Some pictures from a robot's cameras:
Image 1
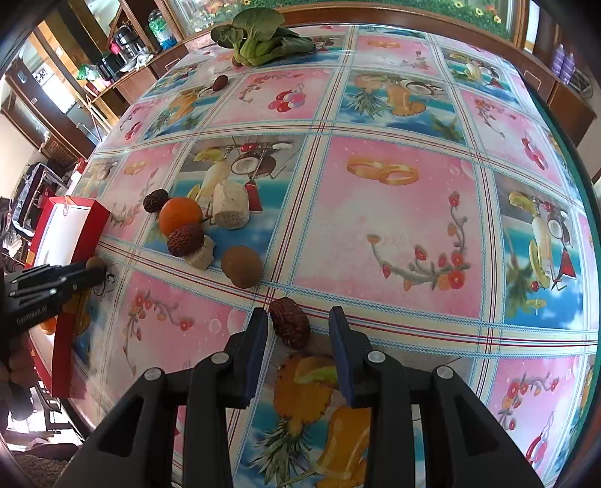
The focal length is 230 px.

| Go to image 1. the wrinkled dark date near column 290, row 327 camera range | 11.9cm |
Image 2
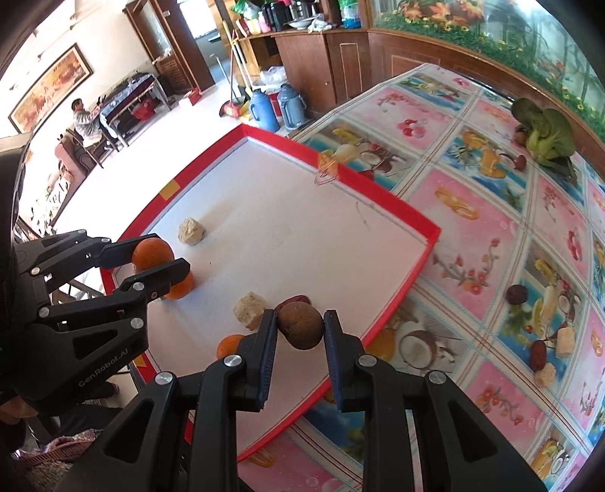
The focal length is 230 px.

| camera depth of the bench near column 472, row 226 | 18.5cm |
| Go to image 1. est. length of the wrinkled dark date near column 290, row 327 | 3.2cm |
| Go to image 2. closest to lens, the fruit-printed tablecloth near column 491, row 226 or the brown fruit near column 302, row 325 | the brown fruit |
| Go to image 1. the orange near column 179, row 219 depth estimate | 14.3cm |
